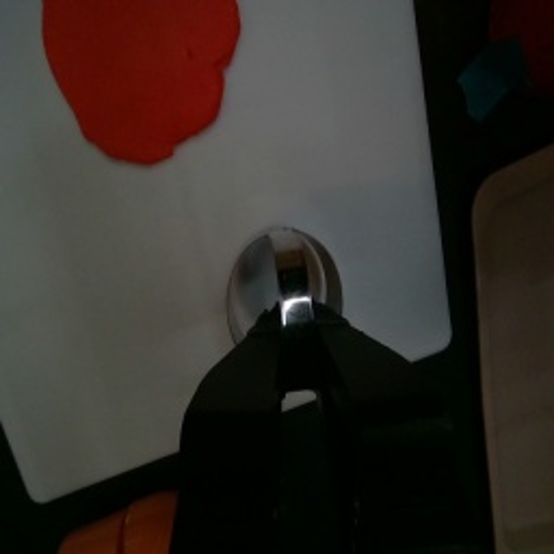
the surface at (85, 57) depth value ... 171 millimeters
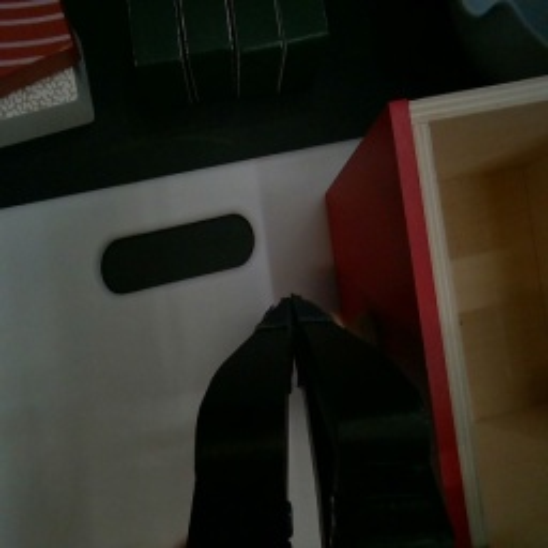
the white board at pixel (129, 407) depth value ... 189 millimeters
